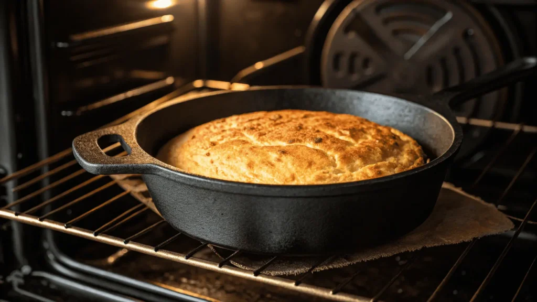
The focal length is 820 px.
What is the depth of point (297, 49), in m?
0.97
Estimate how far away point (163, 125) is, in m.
0.80
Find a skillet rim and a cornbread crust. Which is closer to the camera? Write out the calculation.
Skillet rim: pixel (277, 187), depth: about 59.4 cm
Cornbread crust: pixel (292, 148), depth: about 70.7 cm
Compare the depths: 59.4 < 70.7
Closer: skillet rim
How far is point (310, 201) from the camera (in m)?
0.61
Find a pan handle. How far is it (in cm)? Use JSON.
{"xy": [110, 163], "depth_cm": 62.8}
